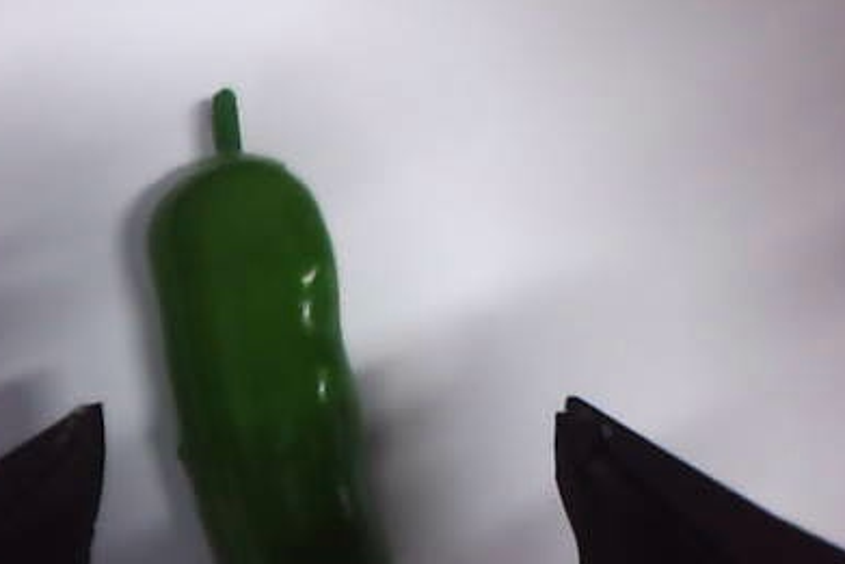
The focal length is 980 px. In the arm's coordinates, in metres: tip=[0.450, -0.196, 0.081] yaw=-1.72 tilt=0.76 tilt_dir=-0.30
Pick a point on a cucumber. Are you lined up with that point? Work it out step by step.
Cucumber: at (266, 411)
Going straight down, the gripper lands at: (306, 473)
Error right in the picture ≈ -0.007 m
Error up in the picture ≈ 0.010 m
Picture right, in the arm's axes = (cos(yaw), sin(yaw)) = (cos(-1.72), sin(-1.72)) = (-0.149, -0.989)
Picture up, in the arm's axes = (-sin(yaw), cos(yaw)) = (0.989, -0.149)
Move = error right × picture right + error up × picture up = -0.007 × (-0.149, -0.989) + 0.010 × (0.989, -0.149) = (0.011, 0.005) m
New position = tip + move = (0.450, -0.196) + (0.011, 0.005) = (0.461, -0.191) m
Distance to move = √(0.011² + 0.005²) = 0.012 m
Lined up (within 0.02 m)? 0.012 < 0.02, so yes
